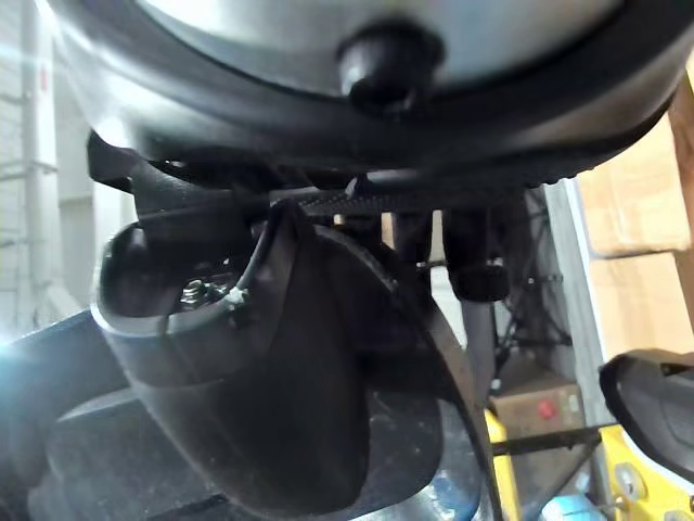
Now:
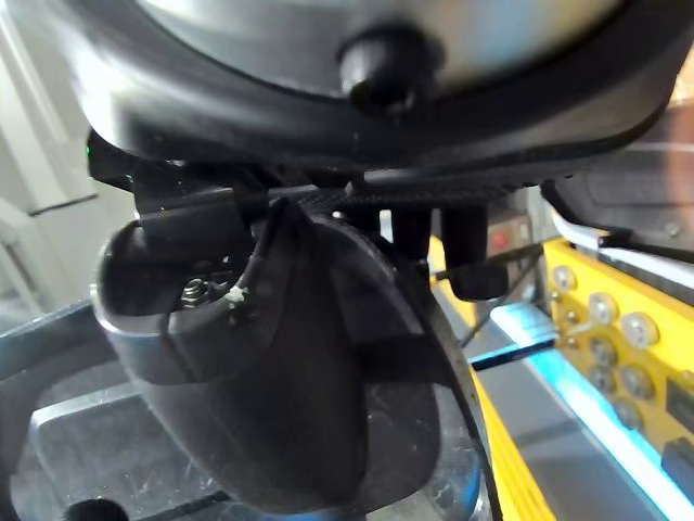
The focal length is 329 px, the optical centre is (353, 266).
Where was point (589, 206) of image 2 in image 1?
[668, 446]
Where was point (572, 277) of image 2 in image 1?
[640, 483]
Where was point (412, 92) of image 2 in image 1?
on the gripper
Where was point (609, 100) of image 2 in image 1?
on the gripper
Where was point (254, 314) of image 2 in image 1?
on the gripper
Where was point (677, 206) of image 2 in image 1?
out of view
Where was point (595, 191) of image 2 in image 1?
[674, 431]
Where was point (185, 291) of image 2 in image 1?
on the gripper
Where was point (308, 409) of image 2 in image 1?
on the gripper
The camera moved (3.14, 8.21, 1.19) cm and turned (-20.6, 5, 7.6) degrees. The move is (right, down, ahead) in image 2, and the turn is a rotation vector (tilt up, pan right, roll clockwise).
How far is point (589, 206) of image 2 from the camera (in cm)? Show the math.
In image 1: (668, 446)
Lens distortion: small
With the camera's turn undone = (668, 446) rotated by (20.6, -5, -7.6) degrees = (602, 273)
Shift in y = 273 − 206 = 67 px
Pixels from centre = 273 − 266 = 7 px
Depth = (focal length × move down − pixels from centre × move ahead) / shift = (329 × 8.21 − 7 × 1.19) / 67 = (2701.09 − 8.33) / 67 = 2692.76 / 67 = 40.2 cm
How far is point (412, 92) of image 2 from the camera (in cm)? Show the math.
In image 1: it moves with the camera, so can't triangulate
Depth by eye ≈ 5.1 cm
